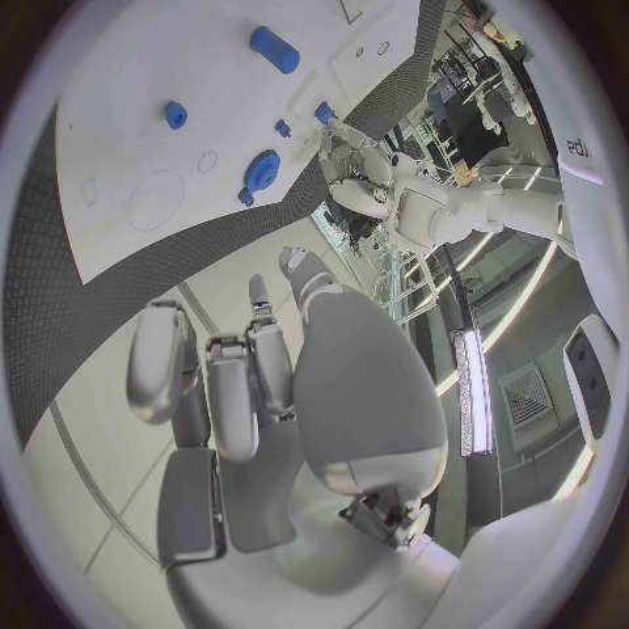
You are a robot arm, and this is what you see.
The spot at pixel (261, 182) has a depth from the camera of 233 millimeters.
In this image, the depth of the spot at pixel (165, 198) is roughly 135 millimeters.
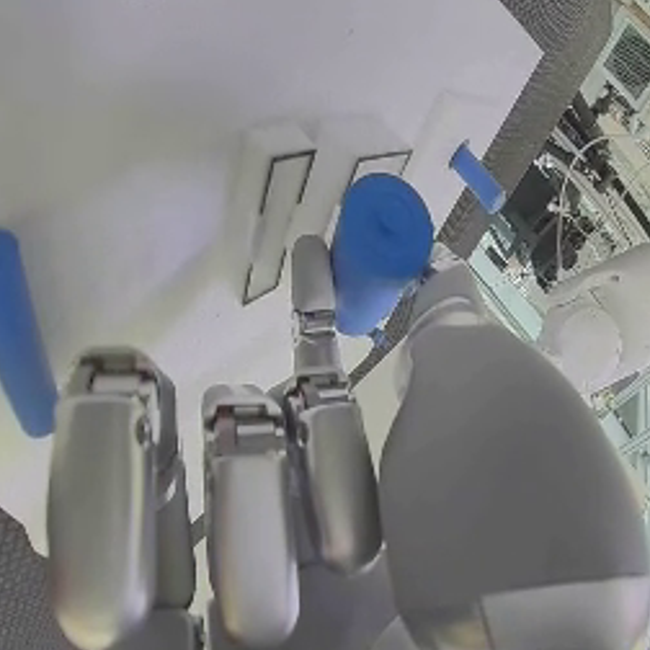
The spot at pixel (483, 145) has a depth from the camera of 260 millimeters.
In this image, the depth of the spot at pixel (223, 326) is roughly 157 millimeters.
